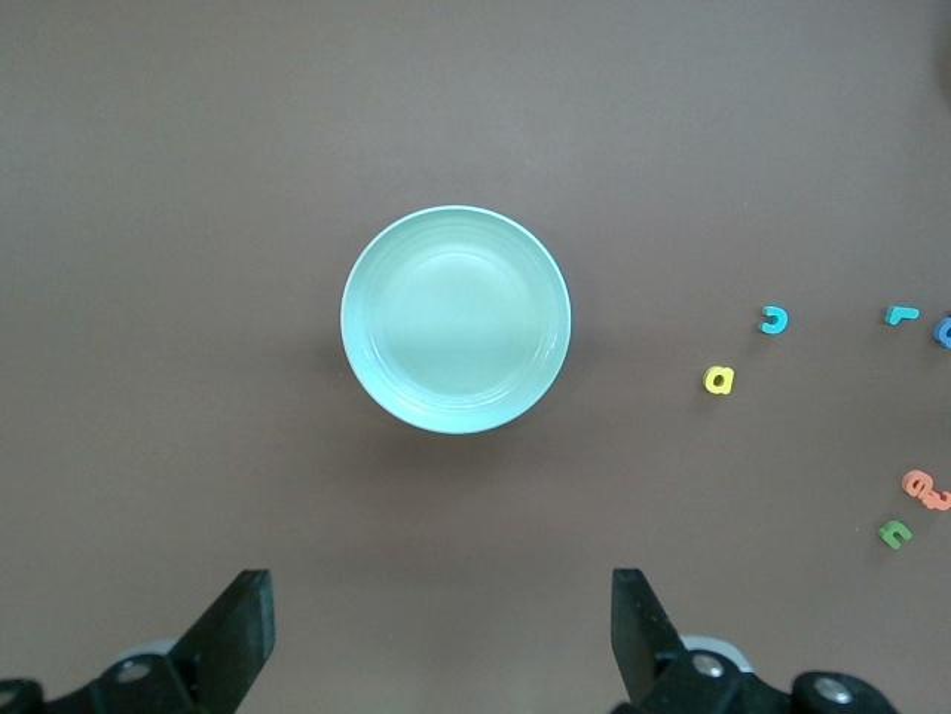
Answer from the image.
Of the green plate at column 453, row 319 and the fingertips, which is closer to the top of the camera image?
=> the green plate at column 453, row 319
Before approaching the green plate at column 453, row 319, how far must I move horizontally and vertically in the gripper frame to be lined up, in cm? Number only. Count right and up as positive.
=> -1, 7
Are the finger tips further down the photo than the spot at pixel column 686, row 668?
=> no
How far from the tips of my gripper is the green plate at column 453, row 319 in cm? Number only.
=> 36
